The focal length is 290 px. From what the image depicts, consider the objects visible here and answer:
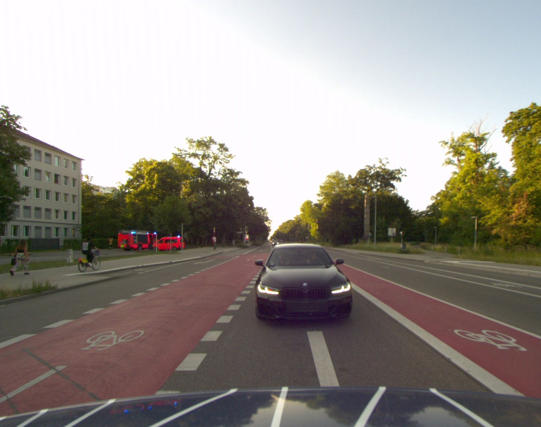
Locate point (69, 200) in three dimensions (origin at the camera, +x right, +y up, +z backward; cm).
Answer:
(-3758, 212, -5702)

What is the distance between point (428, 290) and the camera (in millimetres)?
9254

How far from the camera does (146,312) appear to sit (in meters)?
6.94

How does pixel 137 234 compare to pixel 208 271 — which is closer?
pixel 208 271

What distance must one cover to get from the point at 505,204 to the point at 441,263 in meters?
17.6

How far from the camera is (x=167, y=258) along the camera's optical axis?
25538 millimetres

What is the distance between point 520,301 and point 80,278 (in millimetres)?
16361

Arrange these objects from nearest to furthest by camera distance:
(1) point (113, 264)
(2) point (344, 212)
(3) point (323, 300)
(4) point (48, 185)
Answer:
1. (3) point (323, 300)
2. (1) point (113, 264)
3. (4) point (48, 185)
4. (2) point (344, 212)

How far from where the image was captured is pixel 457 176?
4621 cm

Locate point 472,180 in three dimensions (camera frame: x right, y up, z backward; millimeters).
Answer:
(32642, 5259, -45372)

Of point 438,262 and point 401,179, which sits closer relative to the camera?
point 438,262

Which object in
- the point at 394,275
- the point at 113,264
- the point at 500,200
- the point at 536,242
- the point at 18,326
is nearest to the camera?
the point at 18,326

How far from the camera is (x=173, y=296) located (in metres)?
8.75

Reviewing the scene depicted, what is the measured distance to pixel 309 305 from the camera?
4.95 m

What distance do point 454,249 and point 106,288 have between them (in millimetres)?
45138

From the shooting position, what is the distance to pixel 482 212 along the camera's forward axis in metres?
32.9

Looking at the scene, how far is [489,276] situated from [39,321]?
17681mm

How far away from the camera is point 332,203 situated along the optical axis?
67395 millimetres

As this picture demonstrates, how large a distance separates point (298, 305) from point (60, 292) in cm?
913

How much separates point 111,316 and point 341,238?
63.1 m

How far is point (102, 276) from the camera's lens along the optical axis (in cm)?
1504

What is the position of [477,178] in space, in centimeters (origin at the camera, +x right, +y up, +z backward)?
(3379, 558, -4584)

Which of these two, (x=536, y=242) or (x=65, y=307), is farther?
(x=536, y=242)
